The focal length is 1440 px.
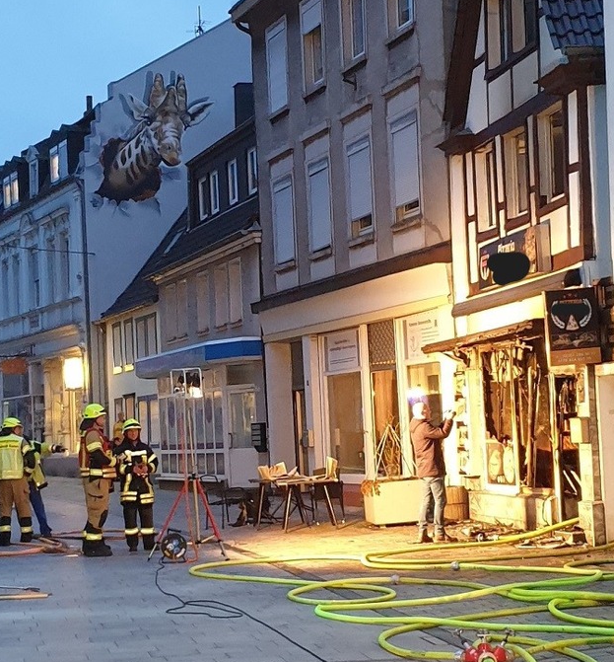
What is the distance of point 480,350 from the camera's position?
21.3 m

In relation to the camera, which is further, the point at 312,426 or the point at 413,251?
the point at 312,426

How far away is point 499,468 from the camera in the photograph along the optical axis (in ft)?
69.0

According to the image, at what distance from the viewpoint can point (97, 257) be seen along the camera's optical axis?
45.9 meters

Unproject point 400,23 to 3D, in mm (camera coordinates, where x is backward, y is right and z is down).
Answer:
(-24415, 1583, -5199)

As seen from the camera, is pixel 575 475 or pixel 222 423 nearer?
pixel 575 475

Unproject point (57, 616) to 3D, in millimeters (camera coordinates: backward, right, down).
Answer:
(-13205, -2279, 2603)

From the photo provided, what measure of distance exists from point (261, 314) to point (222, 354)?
123 centimetres

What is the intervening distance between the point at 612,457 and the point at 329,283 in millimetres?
10338

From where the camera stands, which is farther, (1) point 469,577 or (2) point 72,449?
(2) point 72,449

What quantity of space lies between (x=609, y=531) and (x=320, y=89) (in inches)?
508

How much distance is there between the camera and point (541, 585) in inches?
528

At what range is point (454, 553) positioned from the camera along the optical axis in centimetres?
1727

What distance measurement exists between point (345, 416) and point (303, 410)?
3045mm

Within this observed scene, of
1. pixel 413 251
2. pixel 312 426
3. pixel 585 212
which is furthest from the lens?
pixel 312 426

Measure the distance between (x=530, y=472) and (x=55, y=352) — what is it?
1251 inches

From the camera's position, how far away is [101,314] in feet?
150

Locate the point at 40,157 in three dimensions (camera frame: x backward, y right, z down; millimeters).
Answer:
(-51261, -9446, -6158)

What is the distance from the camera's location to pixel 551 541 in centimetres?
1787

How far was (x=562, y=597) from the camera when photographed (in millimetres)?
12537

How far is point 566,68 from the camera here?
17138mm

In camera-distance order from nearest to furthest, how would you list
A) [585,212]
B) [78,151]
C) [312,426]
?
[585,212] < [312,426] < [78,151]

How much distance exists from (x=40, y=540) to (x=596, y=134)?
9978mm
